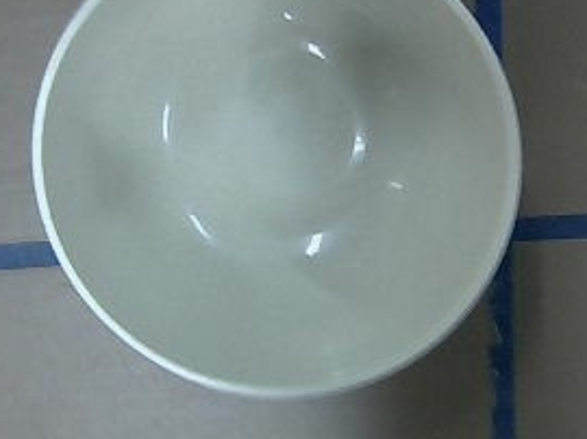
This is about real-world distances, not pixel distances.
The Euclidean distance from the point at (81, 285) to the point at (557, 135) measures 18.3 cm.
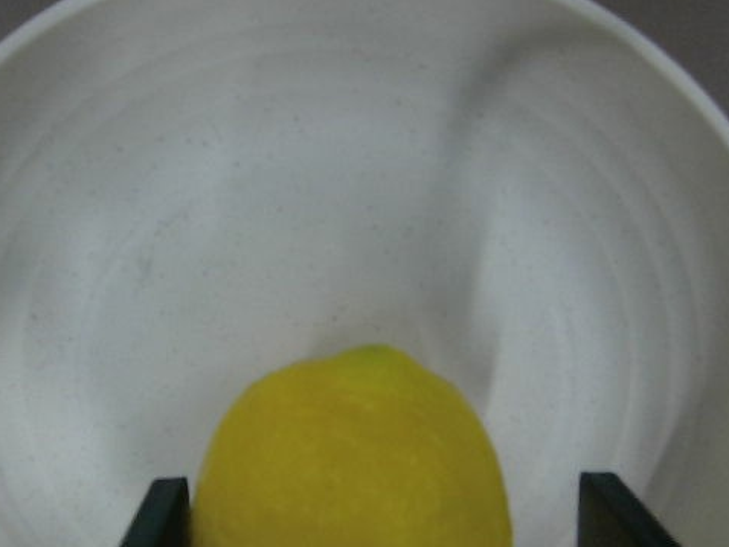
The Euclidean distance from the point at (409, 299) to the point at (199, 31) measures 7.3 cm.
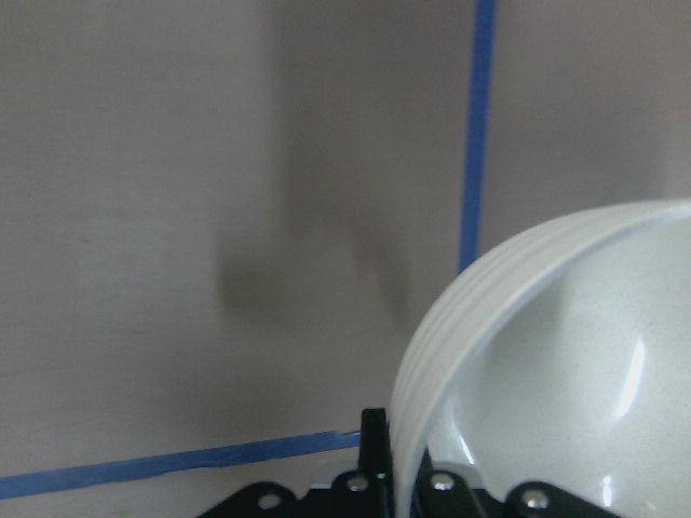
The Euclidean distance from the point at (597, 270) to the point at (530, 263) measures 7.8 cm.
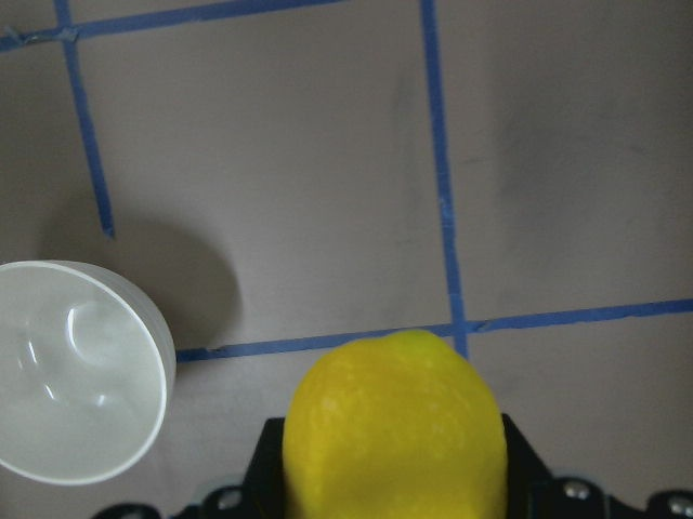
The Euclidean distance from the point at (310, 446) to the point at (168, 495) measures 35.1 cm.
